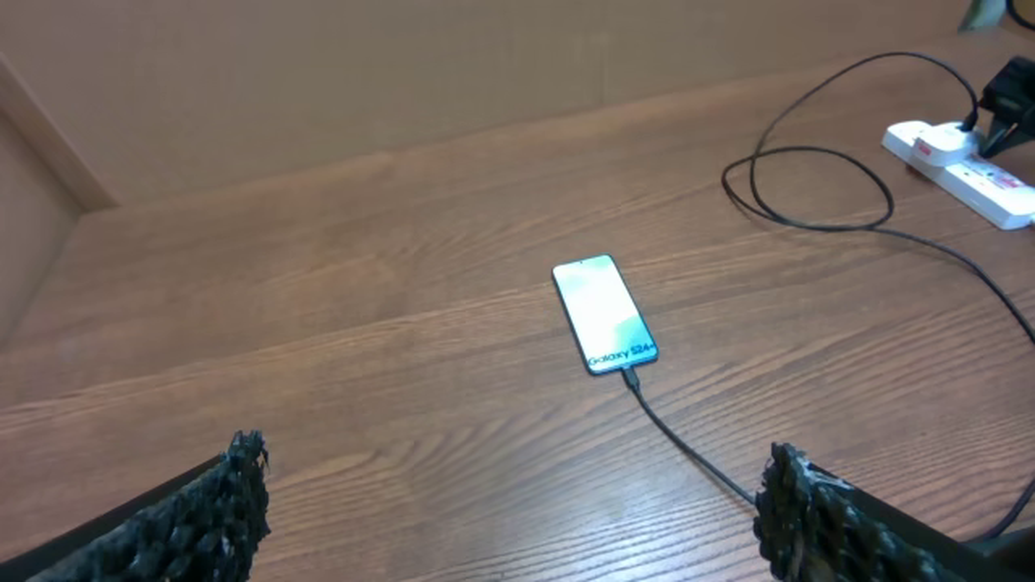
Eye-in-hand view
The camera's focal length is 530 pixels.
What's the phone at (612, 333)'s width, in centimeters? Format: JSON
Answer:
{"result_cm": 7.5}
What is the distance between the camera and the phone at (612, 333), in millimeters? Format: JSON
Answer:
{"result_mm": 562}
